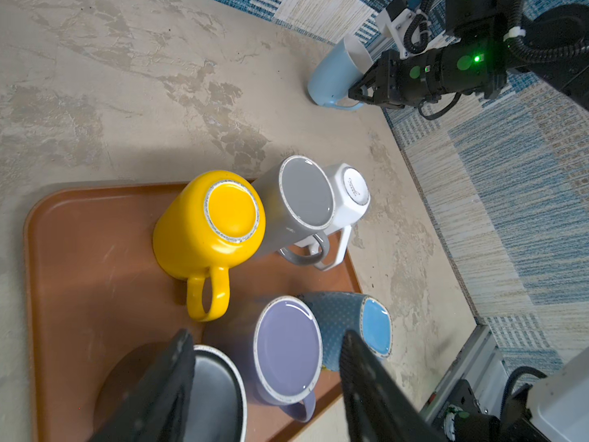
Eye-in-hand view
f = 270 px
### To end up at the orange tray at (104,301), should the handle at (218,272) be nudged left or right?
left

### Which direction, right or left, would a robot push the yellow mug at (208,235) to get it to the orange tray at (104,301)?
left

